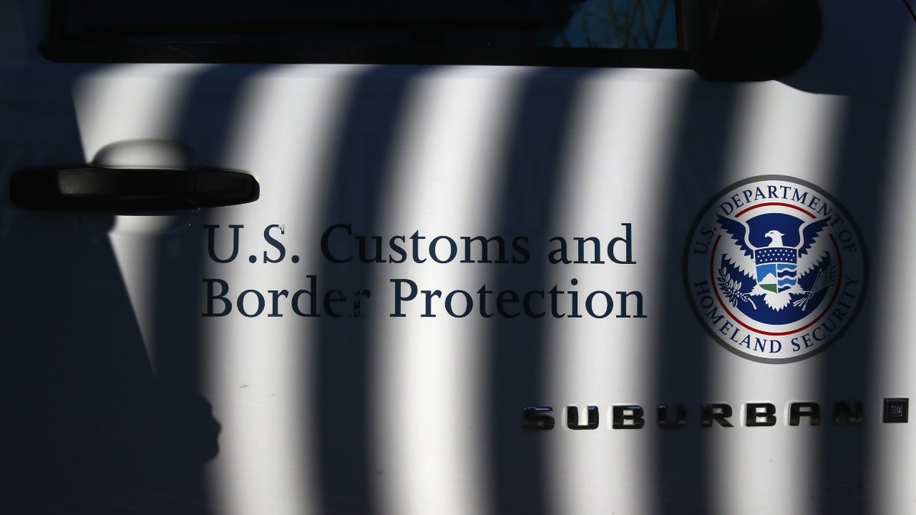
The distance between the camera and the spot at pixel (557, 304) comes out to 109cm.
From the lens, the circular seal is about 110cm away.
By my estimate, the car door handle seen at (128, 189) is 107cm from the camera.
The camera is separated from the spot at pixel (172, 294) by 107cm.
The distance between the camera and the spot at pixel (839, 96) comes out to 113cm.
The distance from the camera to the spot at pixel (70, 207) is 107cm.
